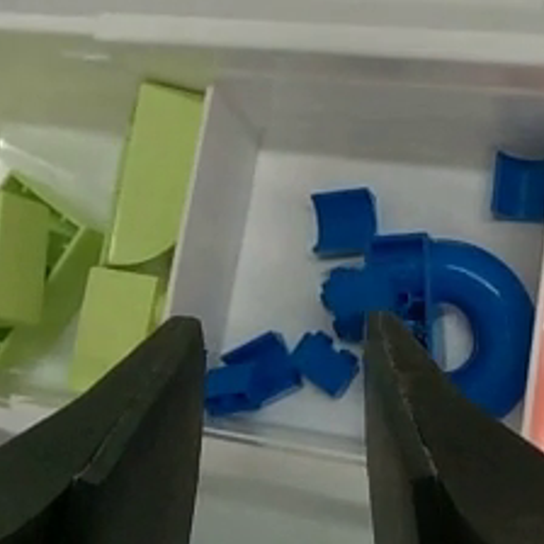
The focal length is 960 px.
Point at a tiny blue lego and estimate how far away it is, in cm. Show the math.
Location: (346, 214)
Endpoints: (343, 190), (346, 256)
Apparent size = √((346 - 343)² + (256 - 190)²) = 66 px
True size ≈ 1.7 cm
Distance from the camera = focal length · true size / apparent size = 960 · 1.7 / 66 = 24.7 cm
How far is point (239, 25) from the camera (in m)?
0.217
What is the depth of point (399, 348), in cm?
12.4
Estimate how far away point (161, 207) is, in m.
0.239
